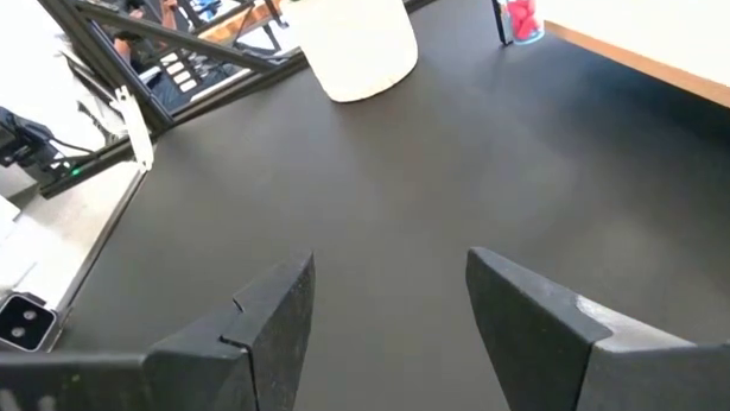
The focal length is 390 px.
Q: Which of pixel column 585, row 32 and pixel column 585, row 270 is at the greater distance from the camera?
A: Pixel column 585, row 32.
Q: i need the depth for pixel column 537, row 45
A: Around 38.8 cm.
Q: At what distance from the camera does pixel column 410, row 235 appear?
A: Around 26.3 cm.
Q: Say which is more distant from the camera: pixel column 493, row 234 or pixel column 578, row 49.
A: Pixel column 578, row 49.
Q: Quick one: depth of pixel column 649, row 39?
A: Around 23.1 cm.
